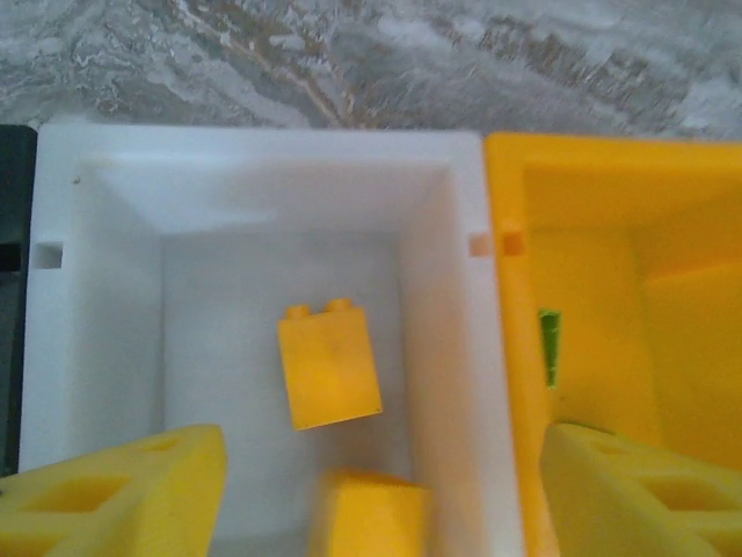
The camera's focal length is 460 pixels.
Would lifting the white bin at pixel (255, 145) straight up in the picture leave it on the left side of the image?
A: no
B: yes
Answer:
B
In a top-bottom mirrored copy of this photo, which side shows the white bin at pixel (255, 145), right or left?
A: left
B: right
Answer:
A
